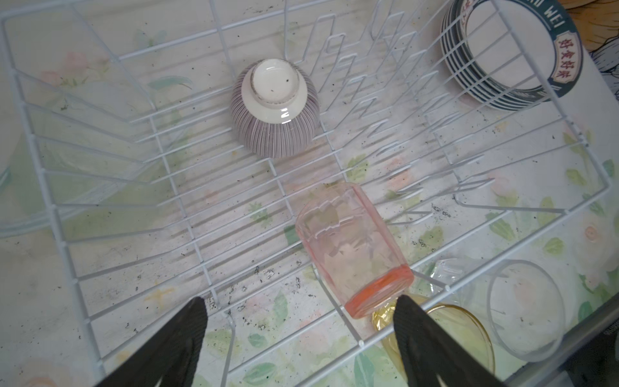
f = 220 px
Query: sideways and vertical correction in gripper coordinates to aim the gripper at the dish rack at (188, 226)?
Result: 13.4 centimeters left, 7.0 centimeters down
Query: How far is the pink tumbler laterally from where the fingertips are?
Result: 5.0 centimeters right
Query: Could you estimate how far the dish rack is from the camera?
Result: 26.2 centimeters
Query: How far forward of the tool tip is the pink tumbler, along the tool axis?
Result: 5.4 centimeters
